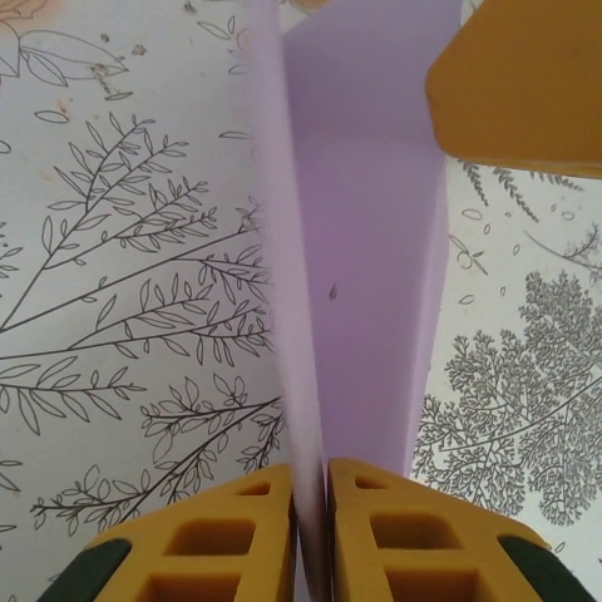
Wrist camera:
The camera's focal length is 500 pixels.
How big is the sideways gap from the hand to the layered lilac paper seen at (351,157), and which way in centimetres? Digits only. Use signs: + is right.
=> 1.3
From the fingertips, how far forward (along the gripper axis) is the layered lilac paper seen at (351,157) in centimetres? Digits only.
=> 10.0
wrist cam: the layered lilac paper seen at (351,157) above or below the jaws' center line, how far
(Unit: centimetres) Digits only. Use signs: + is down.
=> -4.4
